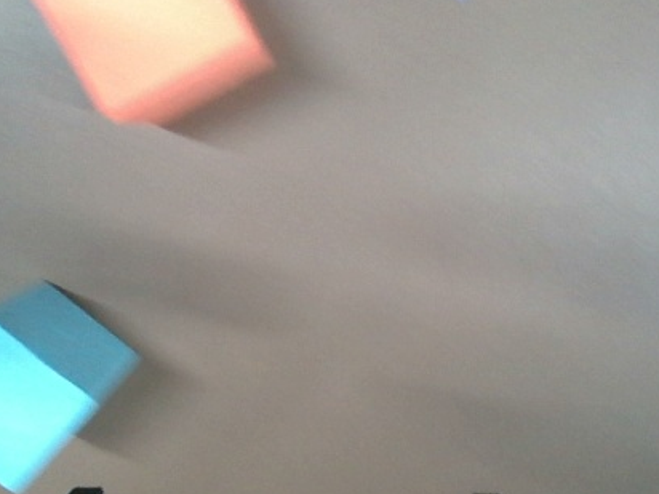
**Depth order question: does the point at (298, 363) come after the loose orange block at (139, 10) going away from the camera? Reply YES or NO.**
YES

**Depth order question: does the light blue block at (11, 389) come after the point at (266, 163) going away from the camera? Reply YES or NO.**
NO

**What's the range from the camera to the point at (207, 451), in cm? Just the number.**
32.2

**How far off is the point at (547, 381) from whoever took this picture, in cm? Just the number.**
31.1

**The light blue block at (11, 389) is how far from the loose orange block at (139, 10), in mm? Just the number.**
161

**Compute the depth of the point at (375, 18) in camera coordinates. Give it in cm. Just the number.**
28.2

